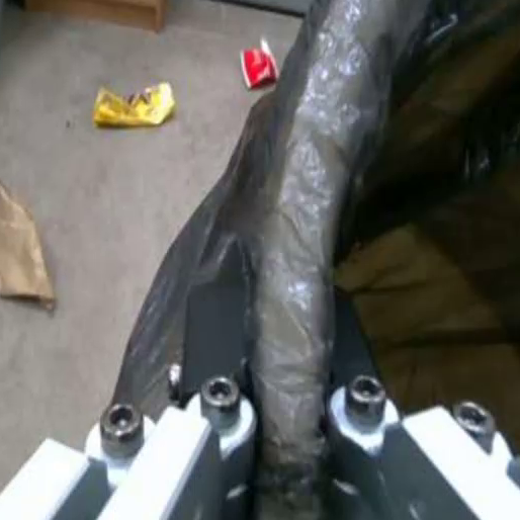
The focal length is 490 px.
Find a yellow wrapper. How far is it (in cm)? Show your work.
Pixel: (146, 108)
Opposite edges: (94, 107), (174, 103)
Apparent span = √((174 - 94)² + (107 - 103)²) = 80 px
Real span ≈ 17.8 cm
Depth = focal length × real span / apparent span = 490 × 17.8 / 80 = 109.0 cm
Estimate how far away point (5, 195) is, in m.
0.747
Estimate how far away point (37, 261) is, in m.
0.697
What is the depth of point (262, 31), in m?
1.527
